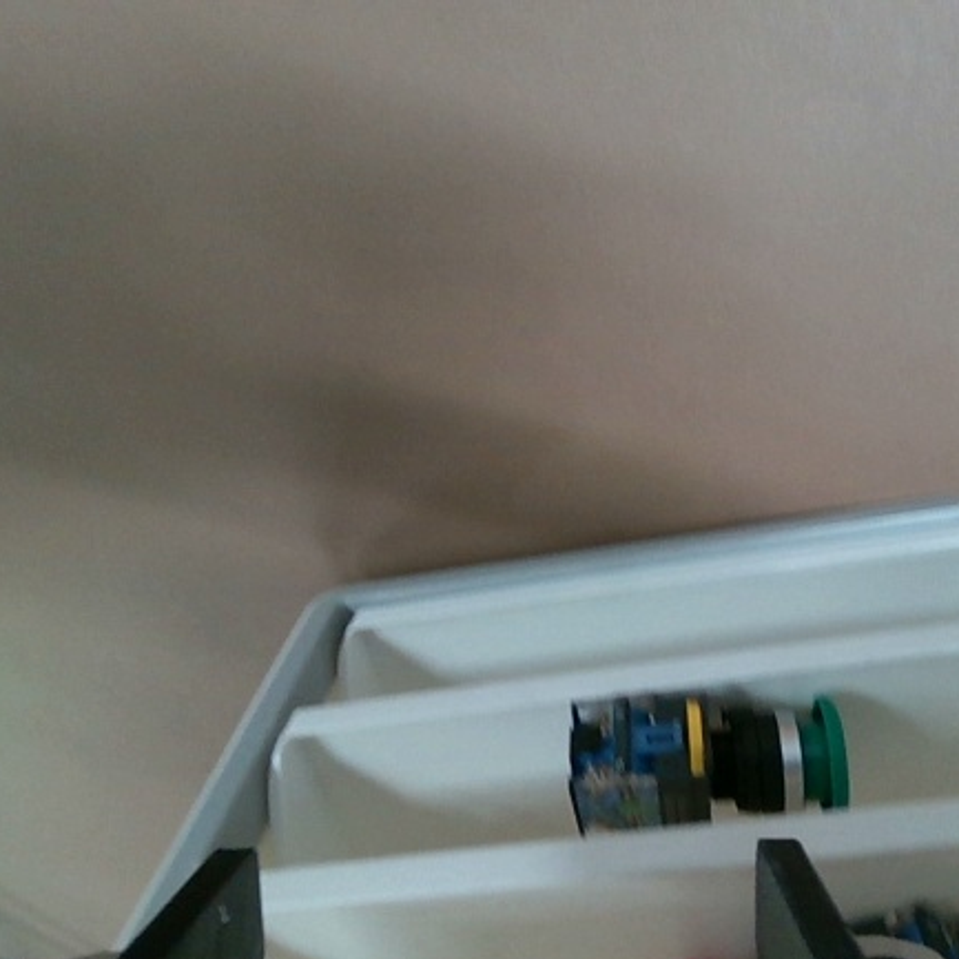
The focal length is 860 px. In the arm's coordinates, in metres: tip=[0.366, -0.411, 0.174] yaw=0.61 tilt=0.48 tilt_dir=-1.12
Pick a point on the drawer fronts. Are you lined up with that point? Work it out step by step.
Drawer fronts: pixel (517, 920)
Where the gripper would land: (575, 455)
Error right in the image ≈ -0.004 m
Error up in the image ≈ -0.047 m
Image right, in the arm's axes = (cos(yaw), sin(yaw)) = (cos(0.61), sin(0.61)) = (0.820, 0.573)
Image up, in the arm's axes = (-sin(yaw), cos(yaw)) = (-0.573, 0.820)
Move = error right × image right + error up × image up = -0.004 × (0.820, 0.573) + (-0.047) × (-0.573, 0.820) = (0.024, -0.041) m
Target = tip + move = (0.366, -0.411) + (0.024, -0.041) = (0.390, -0.452) m
Distance to move = √(0.024² + (-0.041)²) = 0.048 m
Lined up (within 0.02 m)? 0.048 ≥ 0.02, so no
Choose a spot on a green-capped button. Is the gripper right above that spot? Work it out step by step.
Green-capped button: pixel (703, 760)
Where the gripper would land: (575, 455)
Error right in the image ≈ 0.042 m
Error up in the image ≈ -0.033 m
Image right, in the arm's axes = (cos(yaw), sin(yaw)) = (cos(0.61), sin(0.61)) = (0.820, 0.573)
Image up, in the arm's axes = (-sin(yaw), cos(yaw)) = (-0.573, 0.820)
Move = error right × image right + error up × image up = 0.042 × (0.820, 0.573) + (-0.033) × (-0.573, 0.820) = (0.053, -0.003) m
Target = tip + move = (0.366, -0.411) + (0.053, -0.003) = (0.419, -0.414) m
Distance to move = √(0.053² + (-0.003)²) = 0.053 m
Lined up (within 0.02 m)? 0.053 ≥ 0.02, so no
